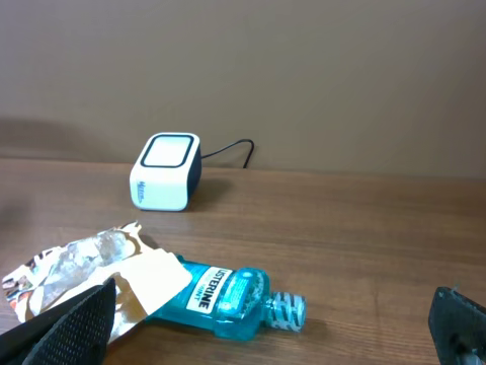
(1) If the gripper pulled the white barcode scanner sideways toward itself, which way would the white barcode scanner slide, right or left, from the camera's view?
A: left
B: right
Solution: B
(2) In the OpenGL convention, where the camera looks down the negative z axis, which object has the more negative z value, the blue bottle seen at [227, 303] or the white barcode scanner?
A: the white barcode scanner
B: the blue bottle
Solution: A
(3) If the white barcode scanner were pushed to the left in the image, would it end up nearer the photo's centre?
A: yes
B: no
Solution: B
(4) Which statement about distance from the camera is true: the white barcode scanner is nearer or the blue bottle seen at [227, 303] is nearer?
A: the blue bottle is nearer
B: the white barcode scanner is nearer
Solution: A
